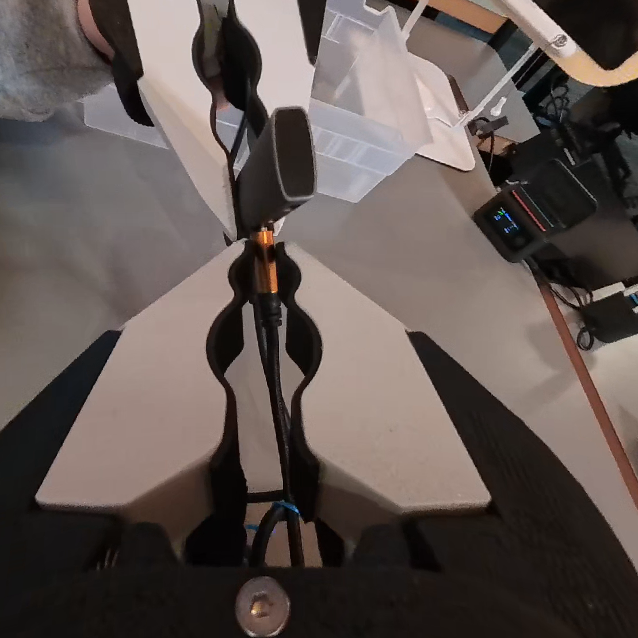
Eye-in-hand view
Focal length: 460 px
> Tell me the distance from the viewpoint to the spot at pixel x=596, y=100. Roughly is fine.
236 centimeters from the camera.
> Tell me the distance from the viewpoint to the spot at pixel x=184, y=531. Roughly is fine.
8 centimeters from the camera.
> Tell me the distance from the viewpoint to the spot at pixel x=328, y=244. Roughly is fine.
43 centimeters from the camera.
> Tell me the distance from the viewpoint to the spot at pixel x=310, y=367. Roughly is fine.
10 centimeters from the camera.
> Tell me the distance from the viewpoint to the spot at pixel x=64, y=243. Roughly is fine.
30 centimeters from the camera.
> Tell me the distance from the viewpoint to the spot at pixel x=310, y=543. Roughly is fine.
31 centimeters from the camera.
